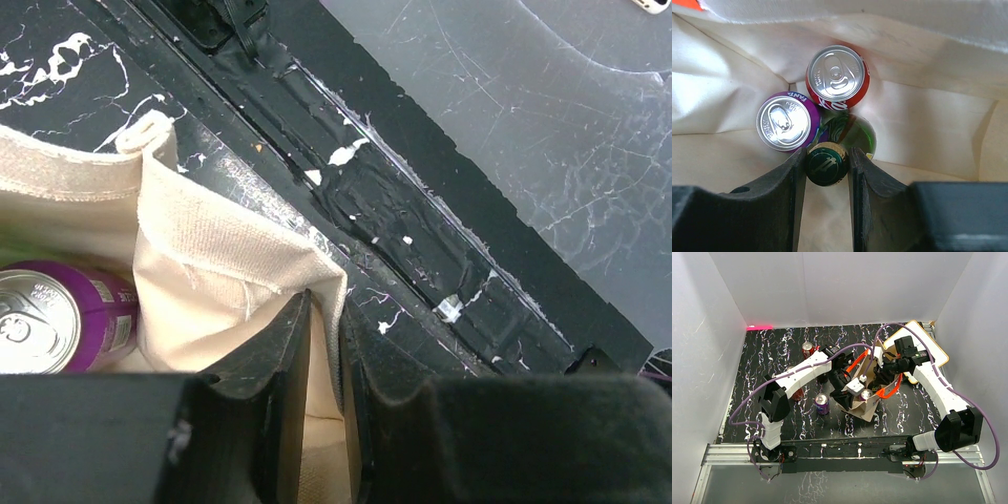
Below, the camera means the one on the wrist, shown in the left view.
How far into the scene is the spot at pixel (636,39), counting from the camera? Give it in inches. Just the number. 16.8
Length of the straight line joining the spot at pixel (626,149) and the spot at pixel (636,39)? Give it in inches. Just the number. 4.9
From the camera's viewpoint, is the spot at pixel (626,149) closer in than the spot at pixel (24,72)? Answer yes or no. No.
the spot at pixel (582,96) further than 7 inches from cam
Answer yes or no. Yes.
